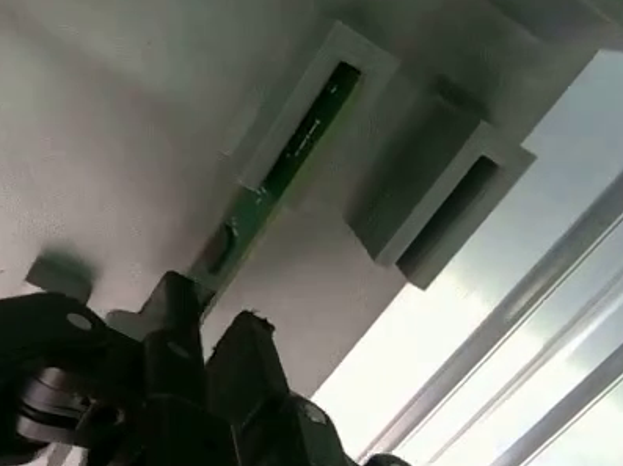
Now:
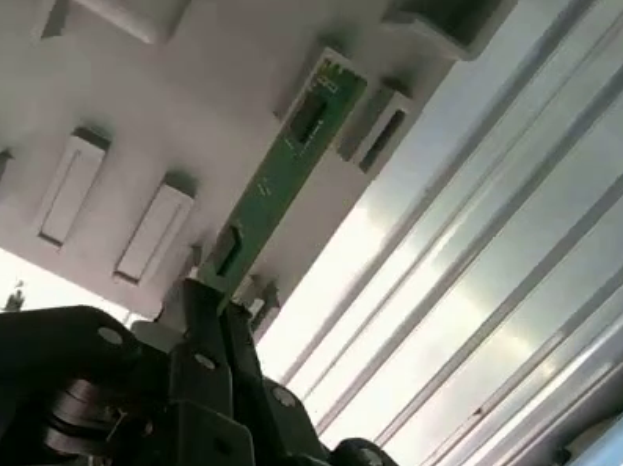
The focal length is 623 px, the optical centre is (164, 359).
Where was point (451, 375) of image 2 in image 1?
out of view
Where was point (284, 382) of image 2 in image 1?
out of view
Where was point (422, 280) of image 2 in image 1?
[497, 425]
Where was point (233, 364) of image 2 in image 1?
moved
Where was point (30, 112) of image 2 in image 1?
out of view
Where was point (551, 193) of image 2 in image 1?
out of view
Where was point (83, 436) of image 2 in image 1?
moved
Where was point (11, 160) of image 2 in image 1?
out of view
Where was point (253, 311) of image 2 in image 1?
out of view
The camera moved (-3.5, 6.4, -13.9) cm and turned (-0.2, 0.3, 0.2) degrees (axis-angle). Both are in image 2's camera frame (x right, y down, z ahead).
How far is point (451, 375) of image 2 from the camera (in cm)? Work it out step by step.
In image 1: out of view, so can't triangulate
Depth by eye: about 37.2 cm
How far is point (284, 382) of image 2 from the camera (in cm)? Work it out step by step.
In image 1: out of view, so can't triangulate
Depth by eye: about 37.8 cm
